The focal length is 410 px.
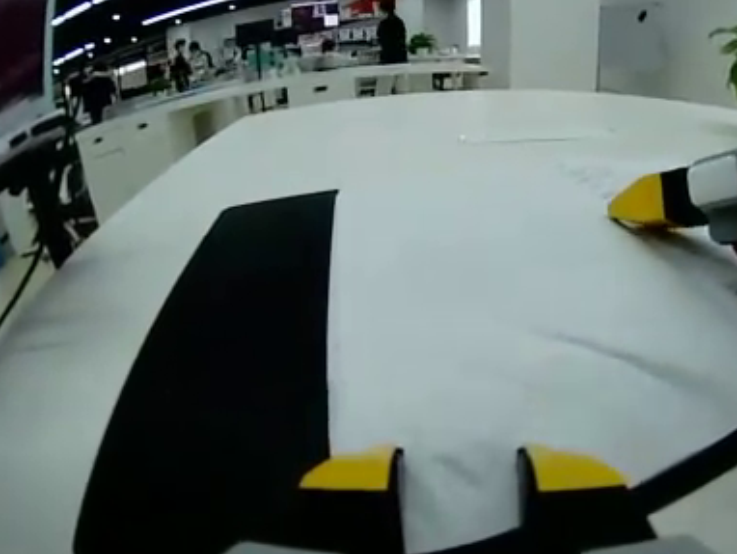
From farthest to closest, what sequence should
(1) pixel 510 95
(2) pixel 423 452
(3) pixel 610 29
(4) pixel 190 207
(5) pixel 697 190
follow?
(3) pixel 610 29, (1) pixel 510 95, (4) pixel 190 207, (5) pixel 697 190, (2) pixel 423 452

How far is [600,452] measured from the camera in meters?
0.106

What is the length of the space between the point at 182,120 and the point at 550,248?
2685 mm

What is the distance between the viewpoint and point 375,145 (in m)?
0.496

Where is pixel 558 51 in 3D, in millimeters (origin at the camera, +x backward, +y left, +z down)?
(-2326, -1265, -1621)

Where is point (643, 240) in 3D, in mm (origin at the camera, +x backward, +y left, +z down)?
(-203, -164, -22)

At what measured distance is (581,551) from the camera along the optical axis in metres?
0.055

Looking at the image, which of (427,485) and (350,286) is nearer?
(427,485)

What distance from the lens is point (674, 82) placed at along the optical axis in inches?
85.18

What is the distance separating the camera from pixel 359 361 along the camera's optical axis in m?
0.168

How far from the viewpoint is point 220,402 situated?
160 mm

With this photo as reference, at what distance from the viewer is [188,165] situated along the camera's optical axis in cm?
57.9

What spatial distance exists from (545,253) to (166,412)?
0.211 metres

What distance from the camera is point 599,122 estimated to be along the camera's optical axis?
0.566 m

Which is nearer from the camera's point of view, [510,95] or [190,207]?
[190,207]

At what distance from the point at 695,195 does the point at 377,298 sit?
0.567ft

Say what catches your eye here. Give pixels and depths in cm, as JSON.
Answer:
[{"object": "blank page", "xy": [477, 305], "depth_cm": 18.5}]

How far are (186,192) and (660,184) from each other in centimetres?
46.5
